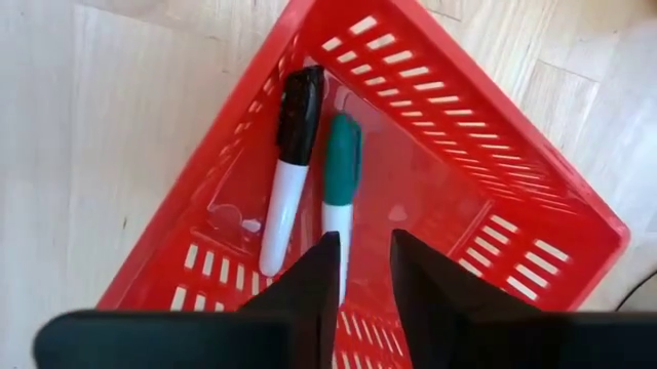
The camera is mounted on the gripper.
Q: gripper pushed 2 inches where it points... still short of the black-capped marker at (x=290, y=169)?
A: no
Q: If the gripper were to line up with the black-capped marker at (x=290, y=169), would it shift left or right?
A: left
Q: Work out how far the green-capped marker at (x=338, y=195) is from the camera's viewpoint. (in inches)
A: 5.5 inches
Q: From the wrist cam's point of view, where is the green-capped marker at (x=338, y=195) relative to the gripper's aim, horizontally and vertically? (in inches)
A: left 0.3 inches; up 0.1 inches
